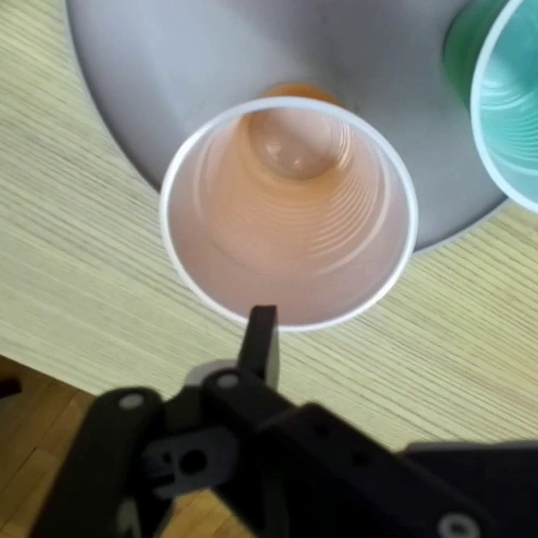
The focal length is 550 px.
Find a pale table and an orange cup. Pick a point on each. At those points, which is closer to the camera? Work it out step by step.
Pale table: at (452, 359), depth ≈ 38.0 cm
Orange cup: at (291, 225), depth ≈ 26.8 cm
Depths: 26.8 < 38.0
Closer to the camera: orange cup
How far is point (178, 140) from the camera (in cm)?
30.0
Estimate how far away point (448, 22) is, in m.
0.278
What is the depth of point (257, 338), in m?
0.136
